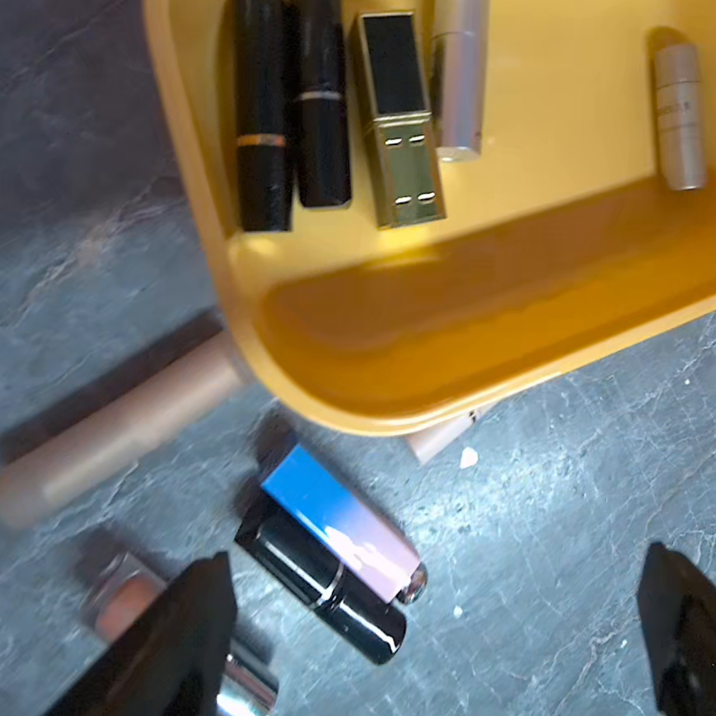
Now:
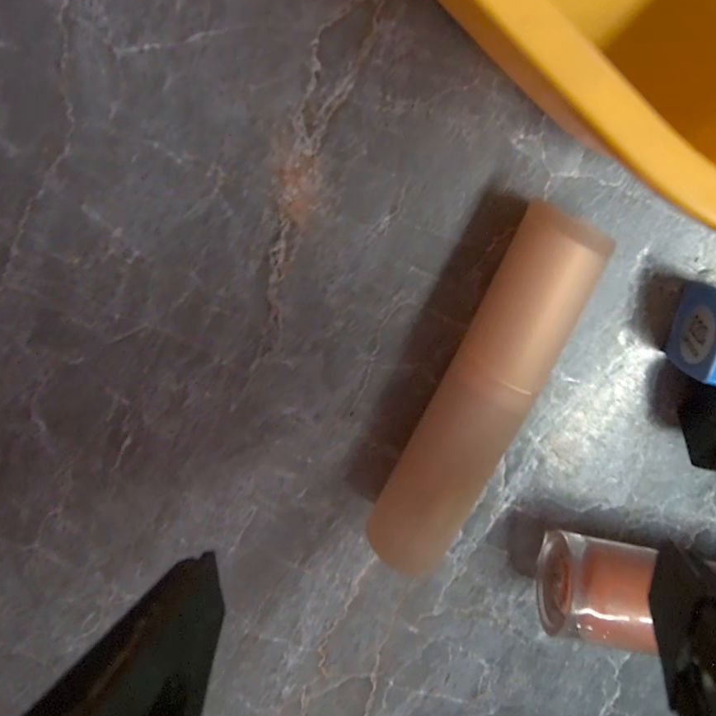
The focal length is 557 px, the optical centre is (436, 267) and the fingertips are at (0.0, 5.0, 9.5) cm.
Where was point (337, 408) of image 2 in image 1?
[26, 389]
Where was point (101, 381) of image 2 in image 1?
out of view
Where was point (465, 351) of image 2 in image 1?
[132, 395]
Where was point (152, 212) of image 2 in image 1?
out of view
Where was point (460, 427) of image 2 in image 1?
[99, 442]
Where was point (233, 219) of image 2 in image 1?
[39, 237]
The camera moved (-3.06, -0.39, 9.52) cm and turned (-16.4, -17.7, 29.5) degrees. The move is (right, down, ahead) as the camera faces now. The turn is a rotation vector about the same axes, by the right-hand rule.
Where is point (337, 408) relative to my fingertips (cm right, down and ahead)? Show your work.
Match in image 1: (26, 389)
Lens distortion: small
With the camera's turn undone = (26, 389) rotated by (16.4, 17.7, -29.5) degrees = (309, 340)
Shift in y = 340 − 408 = -68 px
Pixels from centre = 340 − 267 = 73 px
Depth = (focal length × move down − pixels from centre × move ahead) ÷ shift = (557 × (-0.39) − 73 × 9.52) ÷ (-68) = (-217.23 − 694.96) ÷ (-68) = -912.19 ÷ (-68) = 13.4 cm
Right of the camera ≈ -2.4 cm
Down from the camera ≈ 3.2 cm
Offset = (right, down, depth) − fingertips = (-2.4, 3.2, 13.4) − (0.0, 5.0, 9.5) = (-2.4, -1.8, 3.9) cm
Would the fingertips close on that exact spot? no
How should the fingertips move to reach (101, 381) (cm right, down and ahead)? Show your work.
Match in image 1: out of view, so can't triangulate
Estimated depth ≈ 13.0 cm
Right of the camera ≈ -7.8 cm
Down from the camera ≈ 2.5 cm
Offset = (right, down, depth) − fingertips = (-7.8, 2.5, 13.0) − (0.0, 5.0, 9.5) = (-7.8, -2.5, 3.5) cm
Would the fingertips close on that exact spot? no
